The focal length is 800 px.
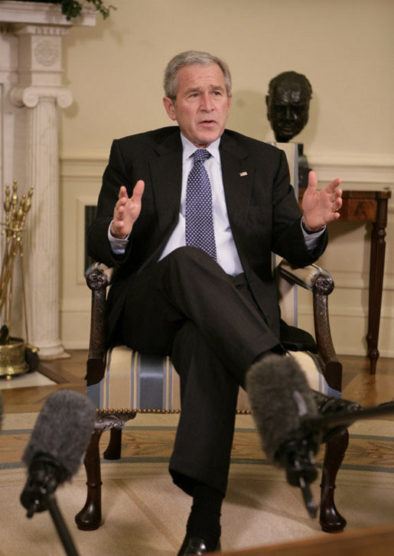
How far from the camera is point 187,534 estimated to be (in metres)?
1.84

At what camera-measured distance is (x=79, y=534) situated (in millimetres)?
2121

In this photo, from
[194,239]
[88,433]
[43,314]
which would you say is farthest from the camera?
[43,314]

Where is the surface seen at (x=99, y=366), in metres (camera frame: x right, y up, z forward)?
(-0.26, -0.24, 2.14)

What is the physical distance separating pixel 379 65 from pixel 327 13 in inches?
15.2

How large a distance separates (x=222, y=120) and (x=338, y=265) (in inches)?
76.9

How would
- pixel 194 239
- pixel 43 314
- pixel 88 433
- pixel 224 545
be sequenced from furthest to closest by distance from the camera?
pixel 43 314 → pixel 194 239 → pixel 224 545 → pixel 88 433

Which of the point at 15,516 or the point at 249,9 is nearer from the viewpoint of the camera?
the point at 15,516

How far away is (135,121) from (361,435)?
2.13m

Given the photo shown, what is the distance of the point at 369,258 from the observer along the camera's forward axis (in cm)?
427

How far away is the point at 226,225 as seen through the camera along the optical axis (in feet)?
8.11

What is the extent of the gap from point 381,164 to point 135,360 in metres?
2.47

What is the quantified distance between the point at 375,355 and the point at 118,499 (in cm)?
201

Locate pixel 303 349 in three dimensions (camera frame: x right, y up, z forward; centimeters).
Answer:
(30, -20, 227)

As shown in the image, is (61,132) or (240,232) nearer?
(240,232)

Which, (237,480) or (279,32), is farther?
(279,32)

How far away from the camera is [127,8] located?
4.16m

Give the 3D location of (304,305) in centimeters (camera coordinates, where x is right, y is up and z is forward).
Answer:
(58, -15, 433)

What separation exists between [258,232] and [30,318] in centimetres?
194

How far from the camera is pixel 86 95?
4199 millimetres

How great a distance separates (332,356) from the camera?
2.20 meters

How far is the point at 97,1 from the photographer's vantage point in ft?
12.9

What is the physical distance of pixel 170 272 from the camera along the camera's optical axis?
202cm
